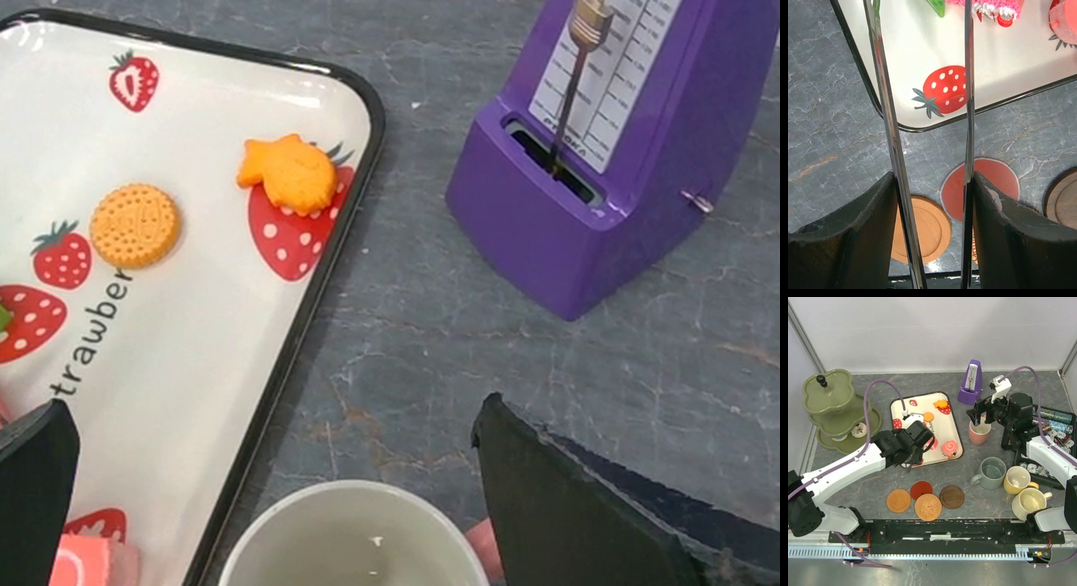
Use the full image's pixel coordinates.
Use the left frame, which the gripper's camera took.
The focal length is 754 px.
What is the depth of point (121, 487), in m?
0.343
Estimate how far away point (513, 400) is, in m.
0.340
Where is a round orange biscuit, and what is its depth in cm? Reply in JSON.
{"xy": [132, 222], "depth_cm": 39.4}
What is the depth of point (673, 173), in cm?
29.4
